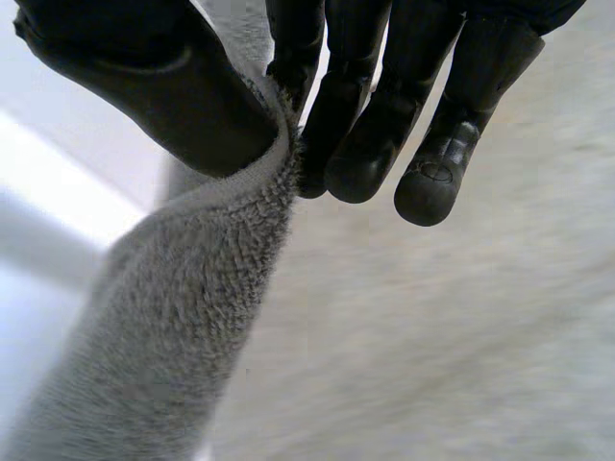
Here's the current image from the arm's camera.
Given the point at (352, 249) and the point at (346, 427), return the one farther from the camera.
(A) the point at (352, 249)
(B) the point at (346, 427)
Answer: (A)
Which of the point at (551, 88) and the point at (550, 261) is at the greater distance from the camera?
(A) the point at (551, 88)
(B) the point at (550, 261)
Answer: (A)
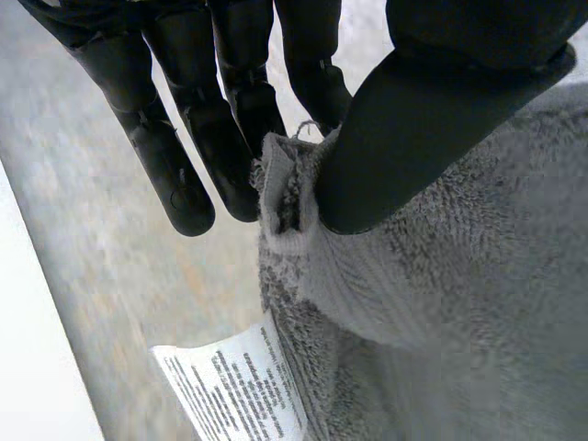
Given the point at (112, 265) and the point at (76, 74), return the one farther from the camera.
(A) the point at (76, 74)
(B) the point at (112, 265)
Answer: (A)
